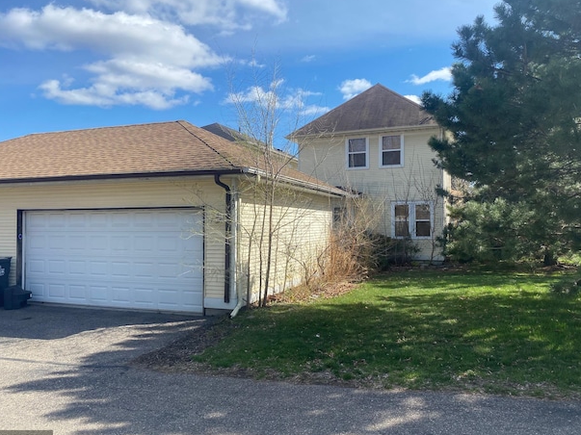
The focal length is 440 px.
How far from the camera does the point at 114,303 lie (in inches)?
382

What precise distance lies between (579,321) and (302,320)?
4.65 m

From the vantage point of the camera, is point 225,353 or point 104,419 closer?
point 104,419

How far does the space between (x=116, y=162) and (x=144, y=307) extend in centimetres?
328

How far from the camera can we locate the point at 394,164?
55.6 ft

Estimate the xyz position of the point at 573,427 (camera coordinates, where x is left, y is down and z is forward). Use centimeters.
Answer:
(-250, 186, 387)

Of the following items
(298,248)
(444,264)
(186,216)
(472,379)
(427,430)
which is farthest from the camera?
(444,264)

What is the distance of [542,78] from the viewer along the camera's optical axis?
5.57 meters

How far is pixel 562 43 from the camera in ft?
20.7

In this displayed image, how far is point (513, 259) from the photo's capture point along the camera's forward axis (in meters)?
9.02

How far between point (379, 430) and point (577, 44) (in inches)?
233

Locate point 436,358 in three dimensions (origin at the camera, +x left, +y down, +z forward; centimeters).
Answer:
(-193, 186, 578)

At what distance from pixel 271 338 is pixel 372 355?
1.69 meters

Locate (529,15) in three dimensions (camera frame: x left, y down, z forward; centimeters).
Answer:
(-348, -294, 637)

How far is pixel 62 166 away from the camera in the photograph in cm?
1013

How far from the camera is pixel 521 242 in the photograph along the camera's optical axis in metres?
8.95

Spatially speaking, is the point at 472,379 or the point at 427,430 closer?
the point at 427,430

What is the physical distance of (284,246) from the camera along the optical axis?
10669 millimetres

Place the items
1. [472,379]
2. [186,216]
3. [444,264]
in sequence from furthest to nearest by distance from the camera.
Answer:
[444,264], [186,216], [472,379]

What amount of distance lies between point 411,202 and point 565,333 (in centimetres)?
1037

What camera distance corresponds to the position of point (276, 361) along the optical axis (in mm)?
5879

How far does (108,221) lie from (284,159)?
162 inches

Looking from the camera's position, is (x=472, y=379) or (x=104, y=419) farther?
(x=472, y=379)
